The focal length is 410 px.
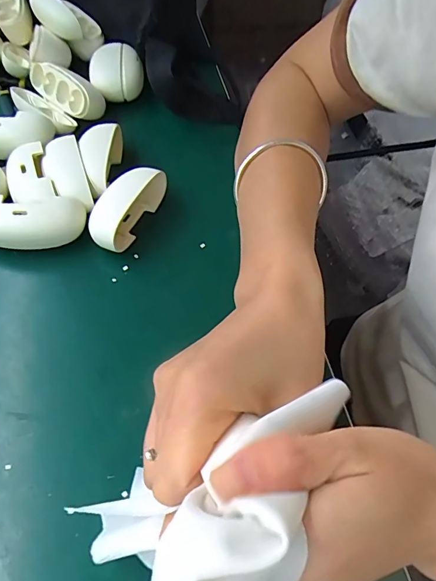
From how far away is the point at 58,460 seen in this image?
0.639 feet

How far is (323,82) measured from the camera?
11.18 inches

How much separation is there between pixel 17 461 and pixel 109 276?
0.115m

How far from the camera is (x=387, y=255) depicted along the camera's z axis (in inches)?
39.35

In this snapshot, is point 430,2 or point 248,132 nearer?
point 430,2

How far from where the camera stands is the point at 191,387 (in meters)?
0.152

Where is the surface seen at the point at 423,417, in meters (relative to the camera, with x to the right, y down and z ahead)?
(0.158, 0.099, 0.319)

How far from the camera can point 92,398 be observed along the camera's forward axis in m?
0.216

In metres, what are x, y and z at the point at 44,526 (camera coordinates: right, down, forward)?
(-0.078, 0.106, 0.179)

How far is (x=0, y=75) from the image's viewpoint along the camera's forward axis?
35.8 cm

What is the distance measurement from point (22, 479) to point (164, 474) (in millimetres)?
90

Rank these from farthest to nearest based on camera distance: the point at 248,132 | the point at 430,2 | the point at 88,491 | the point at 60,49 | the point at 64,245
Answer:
the point at 60,49 → the point at 248,132 → the point at 64,245 → the point at 430,2 → the point at 88,491

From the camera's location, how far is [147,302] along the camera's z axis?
0.831 feet

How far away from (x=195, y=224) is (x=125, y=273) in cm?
6.5

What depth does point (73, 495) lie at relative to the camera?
18.7 cm

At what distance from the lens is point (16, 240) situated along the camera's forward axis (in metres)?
0.252

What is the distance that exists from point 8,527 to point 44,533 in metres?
0.017

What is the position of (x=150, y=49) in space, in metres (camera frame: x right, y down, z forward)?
(-0.055, -0.195, 0.338)

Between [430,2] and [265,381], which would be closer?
[265,381]

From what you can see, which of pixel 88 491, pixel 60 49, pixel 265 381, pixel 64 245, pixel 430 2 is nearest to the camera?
pixel 265 381

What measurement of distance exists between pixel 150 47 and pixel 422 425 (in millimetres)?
370

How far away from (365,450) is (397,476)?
0.039ft

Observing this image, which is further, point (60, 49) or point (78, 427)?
point (60, 49)
